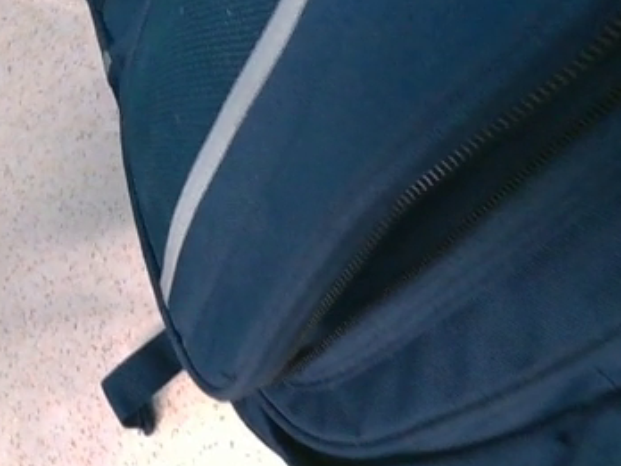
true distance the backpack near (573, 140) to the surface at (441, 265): 0.041 m
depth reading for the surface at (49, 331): 0.480 m
